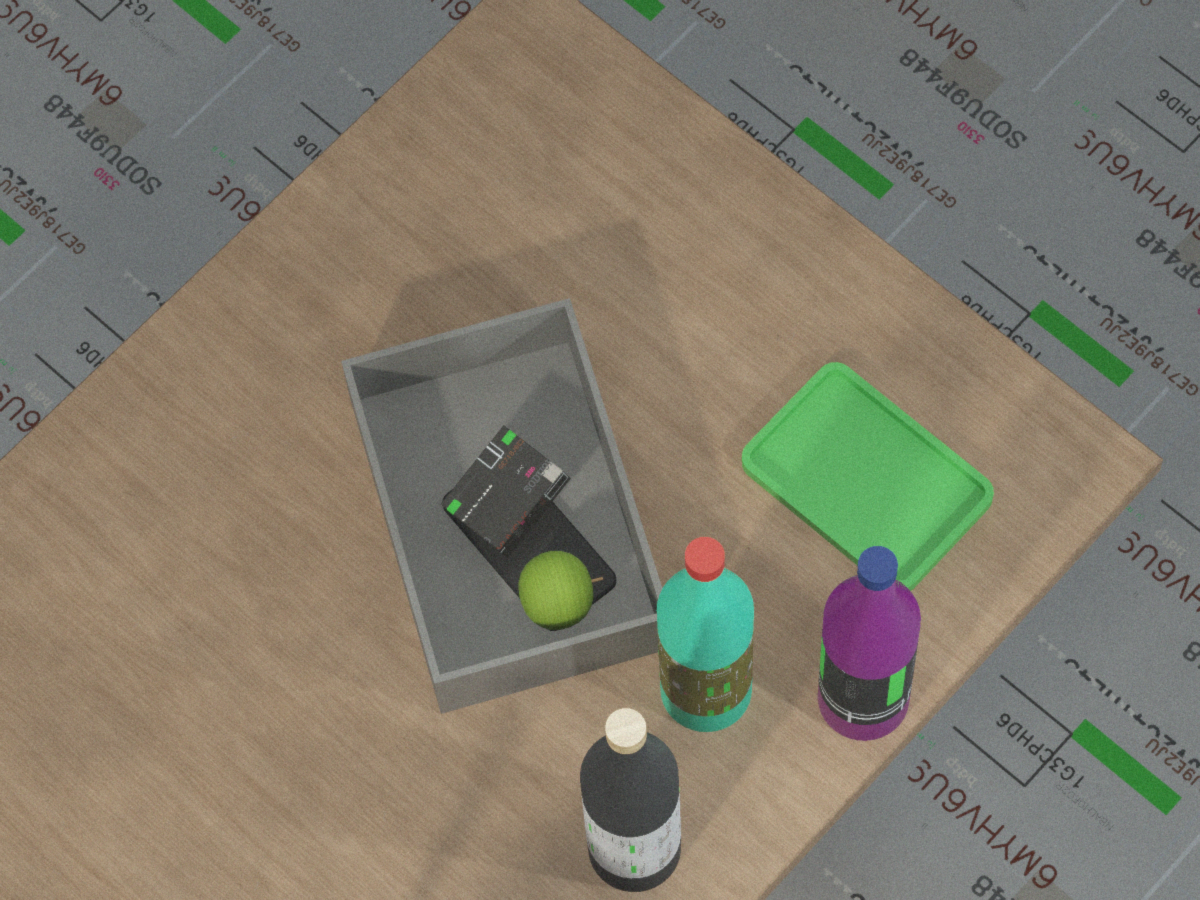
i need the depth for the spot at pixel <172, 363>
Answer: Around 315 cm
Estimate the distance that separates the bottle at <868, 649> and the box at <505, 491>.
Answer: Around 38 cm
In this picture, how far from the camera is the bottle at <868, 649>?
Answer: Around 282 cm
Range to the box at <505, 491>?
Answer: Around 304 cm
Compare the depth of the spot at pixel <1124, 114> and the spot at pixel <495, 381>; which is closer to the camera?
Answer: The spot at pixel <495, 381>
